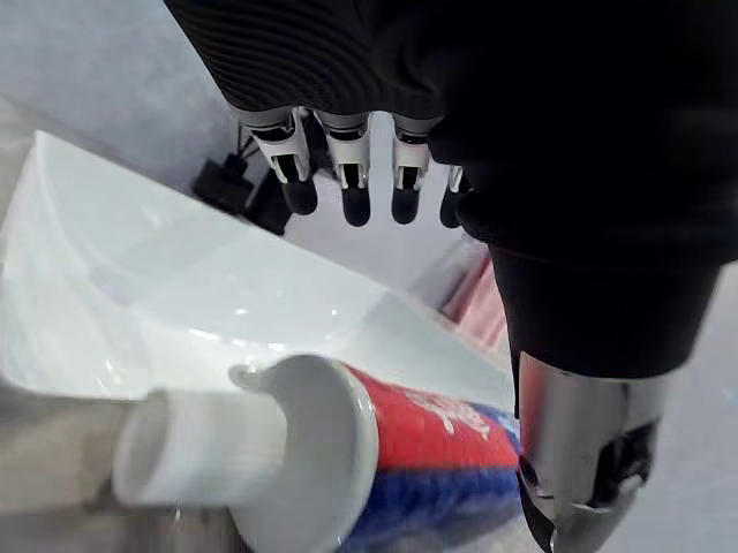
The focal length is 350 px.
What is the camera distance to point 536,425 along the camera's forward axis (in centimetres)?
7.0

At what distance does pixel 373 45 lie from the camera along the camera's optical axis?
6.2cm

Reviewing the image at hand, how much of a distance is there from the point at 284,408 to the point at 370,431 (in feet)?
0.065

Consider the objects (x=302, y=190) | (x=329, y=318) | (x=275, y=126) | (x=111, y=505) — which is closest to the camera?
(x=111, y=505)

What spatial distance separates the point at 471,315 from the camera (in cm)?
87.8

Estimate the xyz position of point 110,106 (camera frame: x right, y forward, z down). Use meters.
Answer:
(-0.270, 0.347, -0.178)

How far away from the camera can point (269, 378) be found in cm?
7.8

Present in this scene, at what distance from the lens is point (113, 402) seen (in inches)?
3.82

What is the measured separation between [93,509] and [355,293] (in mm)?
426

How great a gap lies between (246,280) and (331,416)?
1.136ft

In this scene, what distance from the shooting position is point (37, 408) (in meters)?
0.072

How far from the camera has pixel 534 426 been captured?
7.0 centimetres

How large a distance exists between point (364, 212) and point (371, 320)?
335 millimetres

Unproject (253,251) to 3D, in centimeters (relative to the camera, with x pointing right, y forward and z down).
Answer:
(-13.7, 37.5, -3.7)

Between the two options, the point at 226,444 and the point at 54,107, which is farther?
the point at 54,107

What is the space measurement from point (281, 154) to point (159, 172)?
0.333m

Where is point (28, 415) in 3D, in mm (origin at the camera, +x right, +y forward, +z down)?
(-70, 68, 26)

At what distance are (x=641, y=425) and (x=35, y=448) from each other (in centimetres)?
10.6

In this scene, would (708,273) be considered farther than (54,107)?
No

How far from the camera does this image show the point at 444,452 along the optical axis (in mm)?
74

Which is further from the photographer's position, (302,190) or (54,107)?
(54,107)

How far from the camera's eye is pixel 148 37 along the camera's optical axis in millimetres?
345

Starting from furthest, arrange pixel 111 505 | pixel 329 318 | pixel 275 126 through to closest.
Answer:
pixel 329 318
pixel 275 126
pixel 111 505
